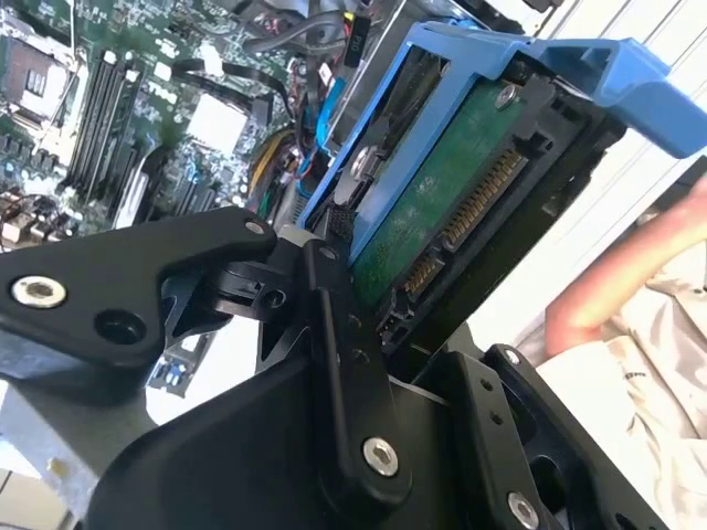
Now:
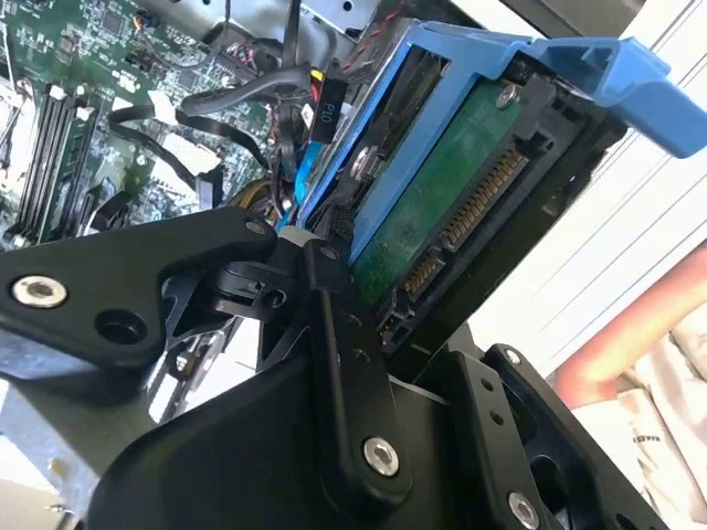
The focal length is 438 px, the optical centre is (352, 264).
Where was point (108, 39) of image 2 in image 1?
[153, 11]
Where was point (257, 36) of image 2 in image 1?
[280, 8]
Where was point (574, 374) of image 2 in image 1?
[559, 321]
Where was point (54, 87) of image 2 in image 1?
[108, 53]
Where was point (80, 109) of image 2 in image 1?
[129, 72]
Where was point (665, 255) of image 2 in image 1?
[634, 203]
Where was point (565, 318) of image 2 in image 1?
[547, 263]
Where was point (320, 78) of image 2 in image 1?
[351, 18]
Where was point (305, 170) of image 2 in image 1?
[325, 115]
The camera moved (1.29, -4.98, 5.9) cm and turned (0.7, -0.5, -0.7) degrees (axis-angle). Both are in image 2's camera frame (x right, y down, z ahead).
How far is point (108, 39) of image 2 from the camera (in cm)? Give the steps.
Match in image 1: (153, 11)
Lens distortion: small
Without the rotation = (153, 11) rotated by (-0.7, 0.5, 0.7) degrees = (162, 17)
Shift in x = 162 − 108 = 54 px
Pixels from centre = 162 − 352 = -190 px
Depth = (focal length × move right − pixels from centre × move ahead) ÷ shift = (438 × 1.29 − (-190) × 5.9) ÷ 54 = (565.02 − (-1121)) ÷ 54 = 1686.02 ÷ 54 = 31.2 cm
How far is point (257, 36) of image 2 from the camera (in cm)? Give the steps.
Match in image 1: (280, 8)
Lens distortion: small
Without the rotation = (280, 8) rotated by (-0.7, 0.5, 0.7) degrees = (287, 15)
Shift in x = 287 − 257 = 30 px
Pixels from centre = 287 − 352 = -65 px
Depth = (focal length × move right − pixels from centre × move ahead) ÷ shift = (438 × 1.29 − (-65) × 5.9) ÷ 30 = (565.02 − (-383.5)) ÷ 30 = 948.52 ÷ 30 = 31.6 cm
